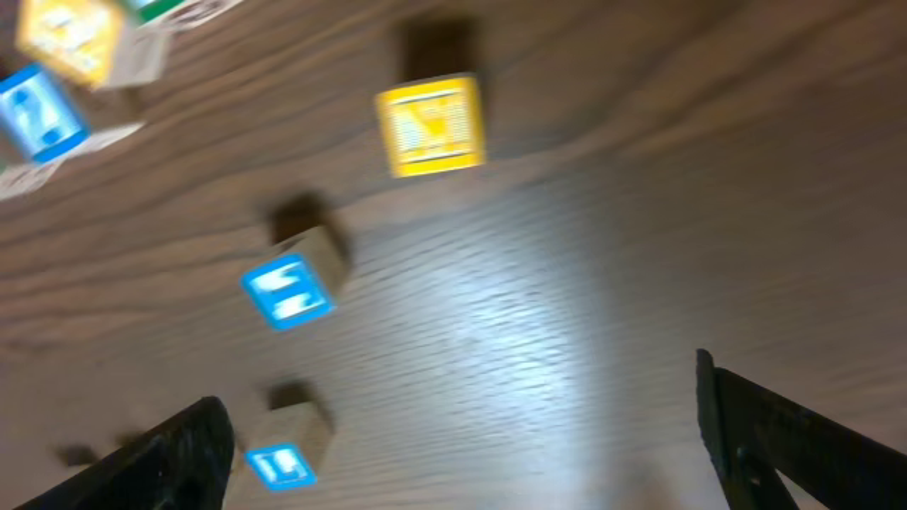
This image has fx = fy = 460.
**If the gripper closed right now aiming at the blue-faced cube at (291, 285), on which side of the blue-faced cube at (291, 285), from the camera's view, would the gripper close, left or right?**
right

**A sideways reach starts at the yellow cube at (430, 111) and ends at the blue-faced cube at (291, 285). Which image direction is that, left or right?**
left

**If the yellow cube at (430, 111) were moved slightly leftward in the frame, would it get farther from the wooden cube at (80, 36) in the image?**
no

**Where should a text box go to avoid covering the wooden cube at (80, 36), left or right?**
right

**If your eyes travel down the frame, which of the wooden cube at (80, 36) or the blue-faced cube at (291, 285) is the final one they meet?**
the blue-faced cube

